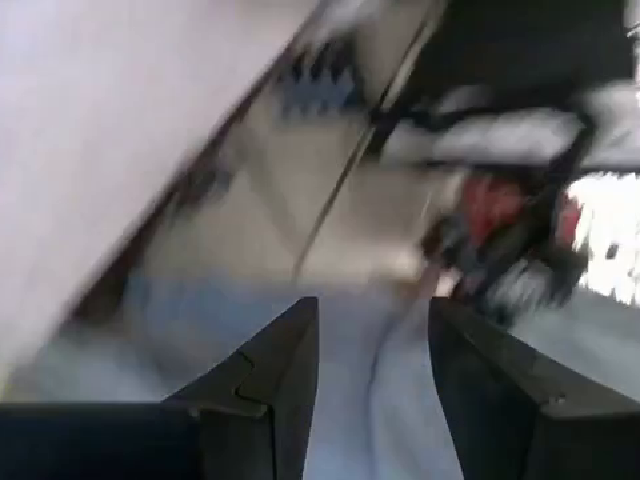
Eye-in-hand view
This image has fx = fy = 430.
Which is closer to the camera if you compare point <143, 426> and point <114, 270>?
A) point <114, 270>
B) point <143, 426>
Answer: B)
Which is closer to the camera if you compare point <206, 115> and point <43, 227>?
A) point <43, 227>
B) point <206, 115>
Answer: A)
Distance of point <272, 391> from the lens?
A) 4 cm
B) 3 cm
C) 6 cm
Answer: C)
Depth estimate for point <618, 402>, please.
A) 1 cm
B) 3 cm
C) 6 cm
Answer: C)
